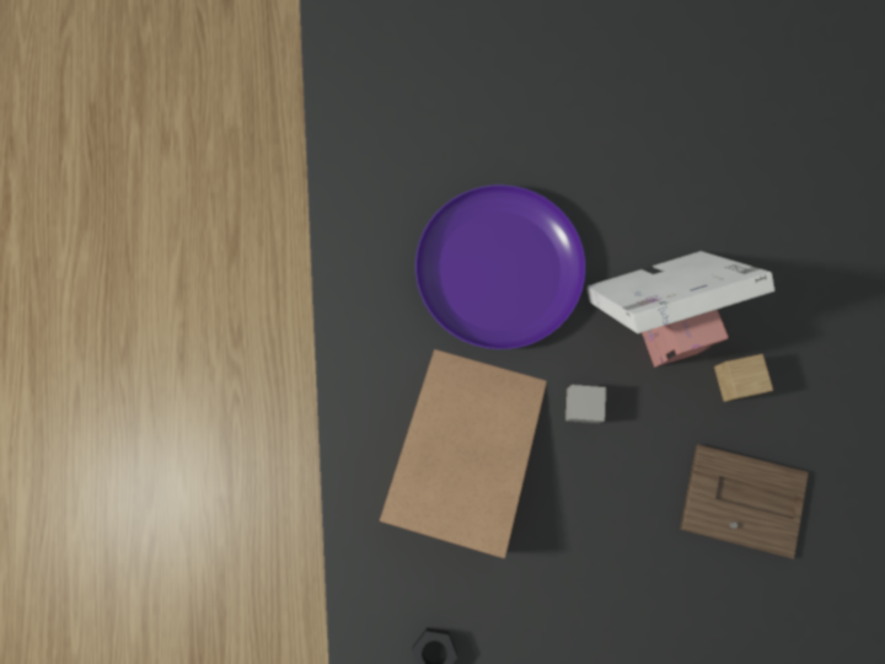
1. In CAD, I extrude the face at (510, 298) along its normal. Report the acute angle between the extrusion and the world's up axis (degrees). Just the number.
0
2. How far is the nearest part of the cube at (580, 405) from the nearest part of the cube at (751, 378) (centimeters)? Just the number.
12.4
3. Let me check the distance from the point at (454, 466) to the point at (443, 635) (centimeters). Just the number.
16.1
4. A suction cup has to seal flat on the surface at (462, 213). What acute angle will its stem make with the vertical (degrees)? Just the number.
29
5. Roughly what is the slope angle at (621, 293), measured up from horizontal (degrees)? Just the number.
65
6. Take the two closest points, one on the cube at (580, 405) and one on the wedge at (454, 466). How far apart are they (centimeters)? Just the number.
2.3
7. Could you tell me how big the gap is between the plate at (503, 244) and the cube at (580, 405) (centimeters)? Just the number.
5.6
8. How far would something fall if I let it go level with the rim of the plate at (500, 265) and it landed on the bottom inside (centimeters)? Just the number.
2.1
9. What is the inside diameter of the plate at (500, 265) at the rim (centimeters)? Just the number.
17.6
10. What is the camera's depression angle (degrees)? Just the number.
79
